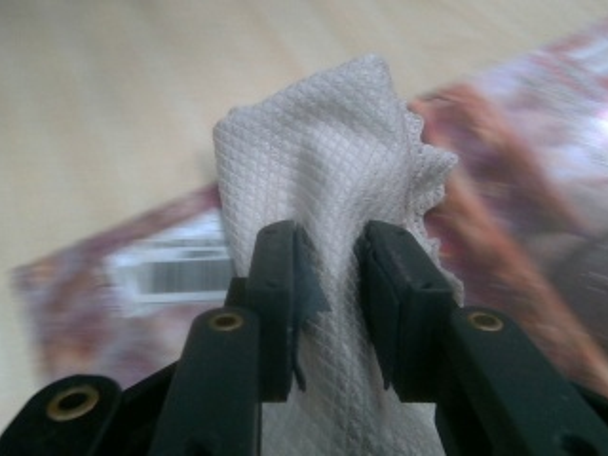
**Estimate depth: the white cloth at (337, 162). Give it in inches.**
It's about 3.7 inches away.

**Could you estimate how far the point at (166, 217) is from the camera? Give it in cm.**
12.2 centimetres from the camera.

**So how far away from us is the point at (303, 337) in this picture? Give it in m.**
It's about 0.085 metres away.

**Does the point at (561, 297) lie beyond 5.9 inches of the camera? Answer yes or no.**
no

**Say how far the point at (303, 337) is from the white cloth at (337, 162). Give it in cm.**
approx 3.9 centimetres

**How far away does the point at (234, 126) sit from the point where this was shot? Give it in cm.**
I'd estimate 10.3 centimetres.

